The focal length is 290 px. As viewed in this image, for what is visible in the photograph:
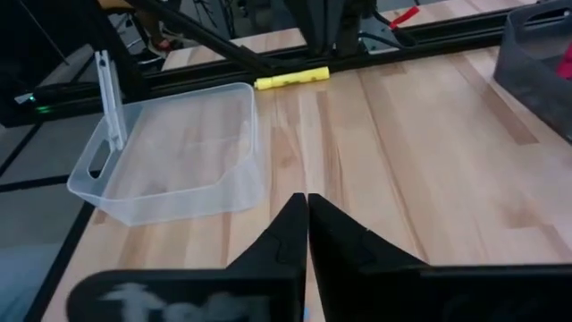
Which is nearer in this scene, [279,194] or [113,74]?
[279,194]

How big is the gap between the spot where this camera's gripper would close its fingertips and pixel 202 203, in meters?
0.227

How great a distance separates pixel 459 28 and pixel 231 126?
0.409 metres

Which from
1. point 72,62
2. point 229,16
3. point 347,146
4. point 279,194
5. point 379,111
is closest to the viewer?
point 279,194

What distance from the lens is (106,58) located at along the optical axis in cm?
43.6

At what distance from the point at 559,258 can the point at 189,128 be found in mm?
448

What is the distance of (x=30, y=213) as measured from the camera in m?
1.539

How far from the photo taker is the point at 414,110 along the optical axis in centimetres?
38.7

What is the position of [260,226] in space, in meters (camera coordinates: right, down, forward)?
(-0.025, 0.073, 0.312)

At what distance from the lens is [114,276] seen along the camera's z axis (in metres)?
0.035

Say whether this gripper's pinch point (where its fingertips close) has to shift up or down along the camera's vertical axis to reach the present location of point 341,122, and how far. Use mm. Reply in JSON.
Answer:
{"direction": "up", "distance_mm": 69}

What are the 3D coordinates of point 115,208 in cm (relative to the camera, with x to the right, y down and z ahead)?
(-18.2, 5.4, 31.4)

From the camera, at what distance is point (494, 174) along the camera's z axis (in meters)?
0.304

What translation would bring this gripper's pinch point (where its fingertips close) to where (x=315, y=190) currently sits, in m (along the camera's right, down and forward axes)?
(0.025, 0.018, 0.222)

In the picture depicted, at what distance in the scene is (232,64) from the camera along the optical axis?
51.3 centimetres

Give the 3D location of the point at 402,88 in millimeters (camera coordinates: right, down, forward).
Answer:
(173, -103, 422)

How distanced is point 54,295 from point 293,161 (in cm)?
29.5

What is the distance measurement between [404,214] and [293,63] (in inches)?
11.62

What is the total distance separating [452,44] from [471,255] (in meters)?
0.338

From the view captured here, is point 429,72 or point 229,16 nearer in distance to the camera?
point 429,72

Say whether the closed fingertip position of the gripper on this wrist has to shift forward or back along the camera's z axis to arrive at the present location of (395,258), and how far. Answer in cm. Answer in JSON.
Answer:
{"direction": "back", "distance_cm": 4.9}

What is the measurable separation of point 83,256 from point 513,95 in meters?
0.558

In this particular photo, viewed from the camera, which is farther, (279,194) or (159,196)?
(279,194)

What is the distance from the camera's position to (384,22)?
1.505 ft

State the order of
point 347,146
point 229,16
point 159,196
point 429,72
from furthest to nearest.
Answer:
point 229,16 → point 429,72 → point 347,146 → point 159,196

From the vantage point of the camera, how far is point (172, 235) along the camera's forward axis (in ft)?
1.062

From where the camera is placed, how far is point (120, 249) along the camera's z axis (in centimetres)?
32.4
